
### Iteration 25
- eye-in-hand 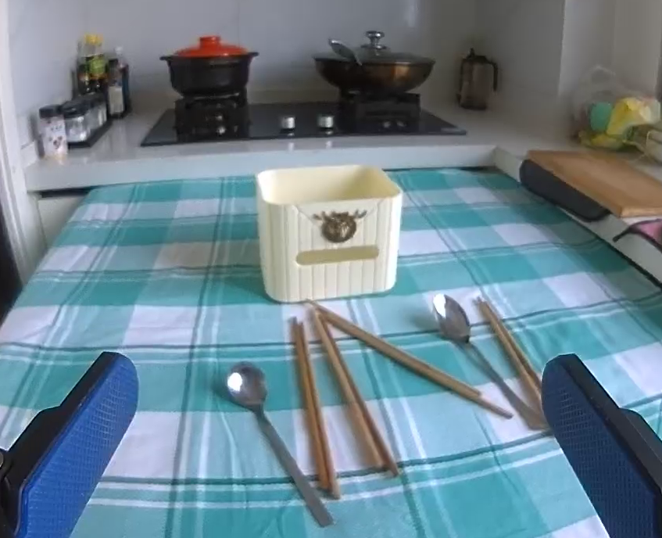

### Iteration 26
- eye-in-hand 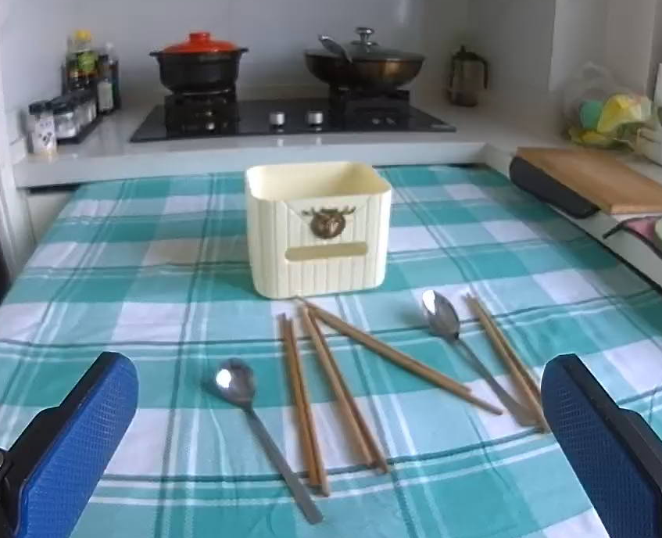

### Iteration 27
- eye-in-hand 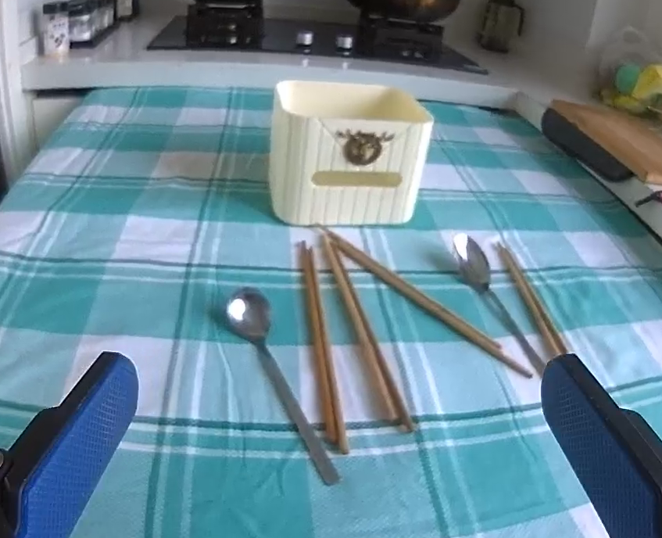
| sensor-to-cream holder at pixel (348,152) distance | 0.47 meters |
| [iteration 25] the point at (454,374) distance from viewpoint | 0.46 meters |
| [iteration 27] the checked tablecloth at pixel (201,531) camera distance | 0.25 meters |
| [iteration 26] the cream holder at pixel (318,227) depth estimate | 0.53 meters |
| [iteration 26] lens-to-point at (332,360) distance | 0.47 meters |
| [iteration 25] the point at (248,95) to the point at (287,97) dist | 0.12 meters |
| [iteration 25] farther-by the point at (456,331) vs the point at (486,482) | 0.17 meters |
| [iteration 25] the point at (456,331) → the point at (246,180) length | 0.58 meters |
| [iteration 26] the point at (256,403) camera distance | 0.42 meters |
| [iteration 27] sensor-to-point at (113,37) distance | 0.94 meters |
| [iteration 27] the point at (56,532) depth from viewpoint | 0.07 meters |
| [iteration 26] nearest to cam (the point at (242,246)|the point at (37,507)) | The point at (37,507) |
